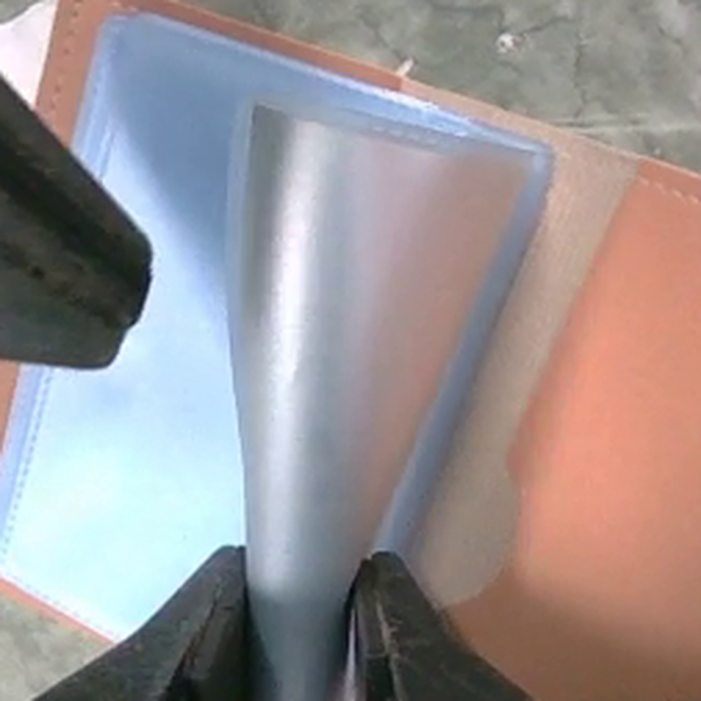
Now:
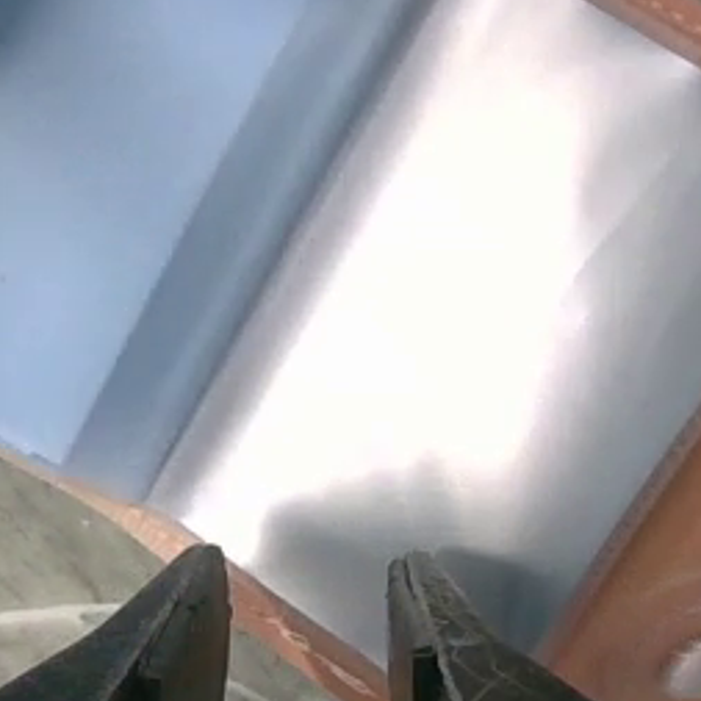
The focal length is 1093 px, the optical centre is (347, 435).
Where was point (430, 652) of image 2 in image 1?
on the gripper
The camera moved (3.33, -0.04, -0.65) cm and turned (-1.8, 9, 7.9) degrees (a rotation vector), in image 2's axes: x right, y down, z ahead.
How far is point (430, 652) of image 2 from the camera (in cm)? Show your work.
Match in image 1: it moves with the camera, so can't triangulate
Depth ≈ 10.1 cm
